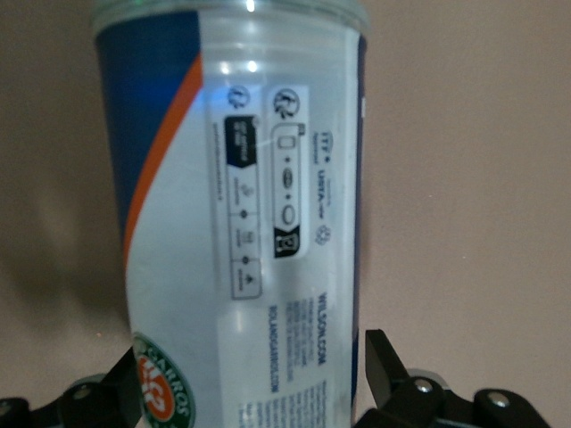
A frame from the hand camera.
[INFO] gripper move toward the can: left by 0.2 cm / up by 9.6 cm / back by 7.4 cm
